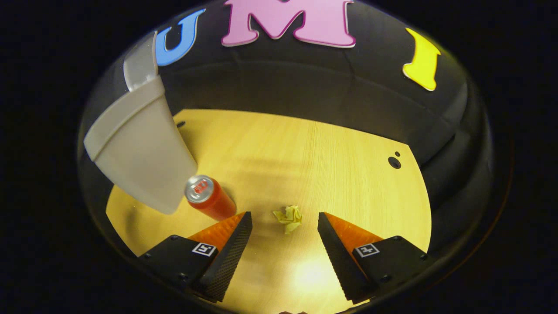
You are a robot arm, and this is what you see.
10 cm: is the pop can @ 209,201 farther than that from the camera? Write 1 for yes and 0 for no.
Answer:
1
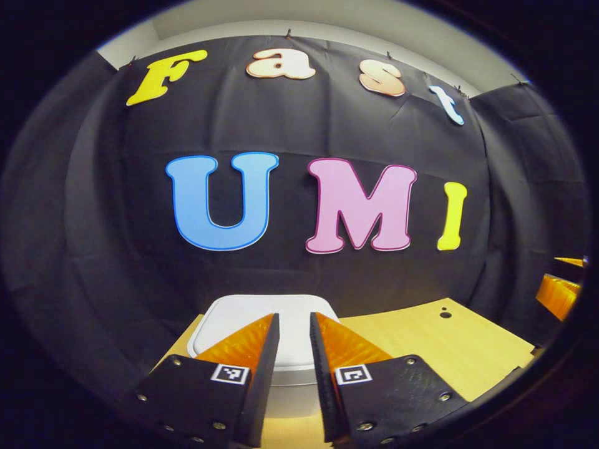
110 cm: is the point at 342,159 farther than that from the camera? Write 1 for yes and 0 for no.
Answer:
0
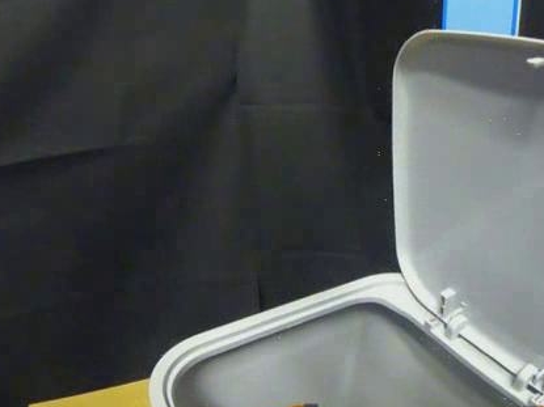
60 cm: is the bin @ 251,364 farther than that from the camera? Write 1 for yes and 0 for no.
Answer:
0
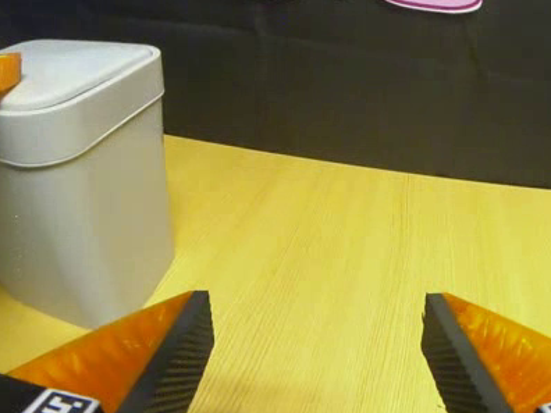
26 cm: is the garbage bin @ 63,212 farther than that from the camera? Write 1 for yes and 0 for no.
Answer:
1
